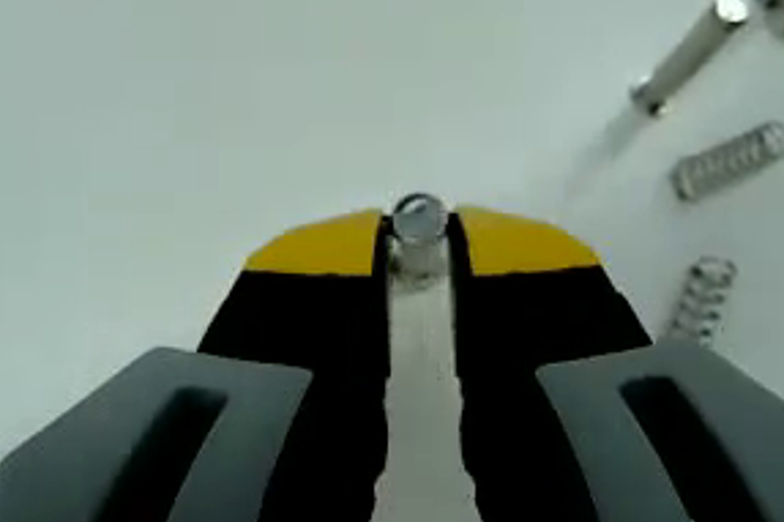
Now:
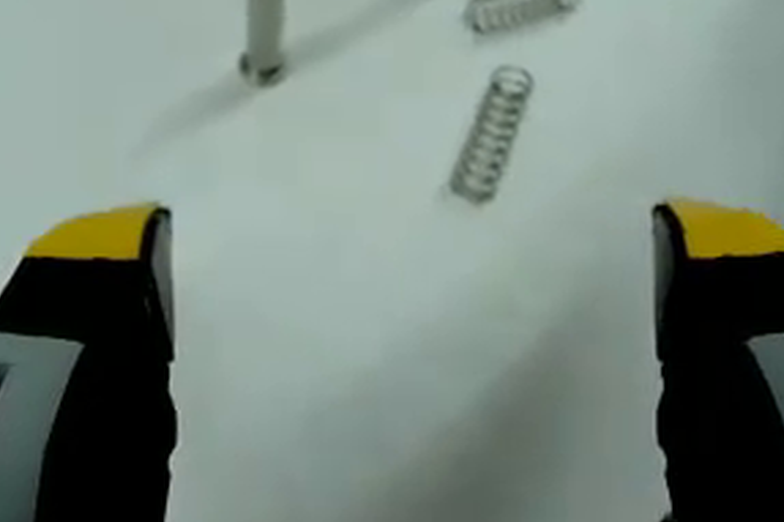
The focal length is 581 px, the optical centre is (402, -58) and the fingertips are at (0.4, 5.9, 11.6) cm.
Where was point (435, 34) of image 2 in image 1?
[641, 200]
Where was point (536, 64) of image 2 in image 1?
[743, 236]
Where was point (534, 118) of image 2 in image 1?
[737, 310]
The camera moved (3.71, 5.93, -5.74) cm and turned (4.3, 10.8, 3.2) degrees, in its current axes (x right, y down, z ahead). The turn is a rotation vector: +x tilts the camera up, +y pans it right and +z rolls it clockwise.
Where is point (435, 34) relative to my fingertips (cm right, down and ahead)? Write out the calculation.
Same point in image 1: (641, 200)
Lens distortion: too large to triangulate
Depth by eye ~ 23.1 cm
Right of the camera = (x - centre x) * depth / focal length = (435 - 402) * 23.1 / 581 = 1.3 cm
Down from the camera = (y - centre y) * depth / focal length = (34 - (-58)) * 23.1 / 581 = 3.7 cm
From the fingertips = (right, down, depth) - fingertips = (1.3, 3.7, 23.1) - (0.4, 5.9, 11.6) = (0.9, -2.2, 11.5) cm
Would the fingertips close on that exact spot? no
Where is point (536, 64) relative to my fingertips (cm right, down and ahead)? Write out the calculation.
Same point in image 1: (743, 236)
Lens distortion: too large to triangulate
Depth by eye ~ 23.0 cm
Right of the camera ~ 5.5 cm
Down from the camera ~ 5.0 cm
From the fingertips = (right, down, depth) - fingertips = (5.5, 5.0, 23.0) - (0.4, 5.9, 11.6) = (5.1, -0.9, 11.4) cm
Would the fingertips close on that exact spot? no
